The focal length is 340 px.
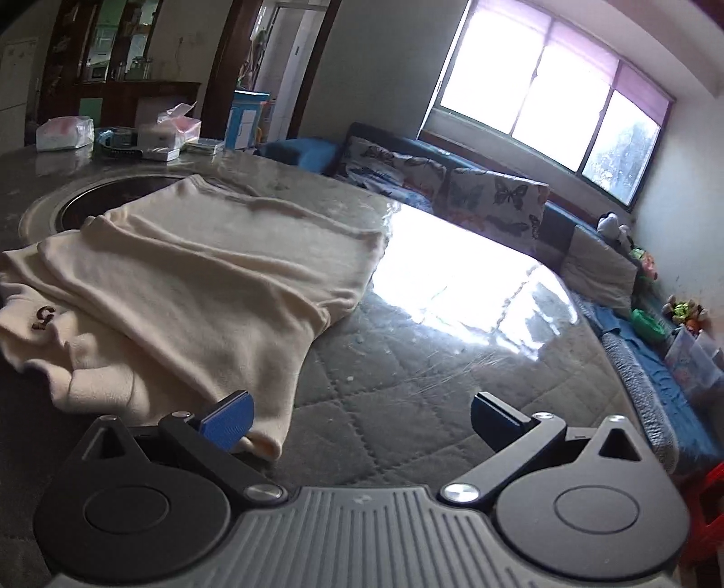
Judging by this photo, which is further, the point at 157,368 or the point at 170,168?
the point at 170,168

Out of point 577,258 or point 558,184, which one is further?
point 558,184

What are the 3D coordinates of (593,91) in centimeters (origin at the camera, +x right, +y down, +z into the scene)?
(198.9, -191.1, 186.6)

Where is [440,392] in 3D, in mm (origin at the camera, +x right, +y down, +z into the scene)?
(53, 53, 217)

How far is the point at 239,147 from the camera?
314.0 centimetres

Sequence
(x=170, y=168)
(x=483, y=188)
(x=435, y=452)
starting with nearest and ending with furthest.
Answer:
(x=435, y=452)
(x=170, y=168)
(x=483, y=188)

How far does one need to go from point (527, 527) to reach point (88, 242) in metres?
0.319

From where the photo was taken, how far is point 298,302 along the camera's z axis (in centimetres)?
21.2

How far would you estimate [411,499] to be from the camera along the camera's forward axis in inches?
2.05

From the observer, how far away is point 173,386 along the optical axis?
14.6cm

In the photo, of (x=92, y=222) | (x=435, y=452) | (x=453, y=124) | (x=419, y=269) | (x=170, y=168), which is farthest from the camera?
(x=453, y=124)

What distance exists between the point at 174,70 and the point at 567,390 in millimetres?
3069

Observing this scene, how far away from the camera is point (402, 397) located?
20.4 centimetres

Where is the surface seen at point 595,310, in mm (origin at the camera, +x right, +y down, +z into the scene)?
(1292, -18, 1533)

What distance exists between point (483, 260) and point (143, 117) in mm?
2755

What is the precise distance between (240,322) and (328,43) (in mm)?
2288

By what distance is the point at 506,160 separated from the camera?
7.586 feet

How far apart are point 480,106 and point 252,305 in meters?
2.880

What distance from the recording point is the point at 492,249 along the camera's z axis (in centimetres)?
53.8

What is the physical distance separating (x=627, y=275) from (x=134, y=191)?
246.1 centimetres

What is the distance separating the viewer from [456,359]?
253mm

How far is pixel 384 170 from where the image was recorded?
69.11 inches

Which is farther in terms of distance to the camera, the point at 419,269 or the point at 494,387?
the point at 419,269
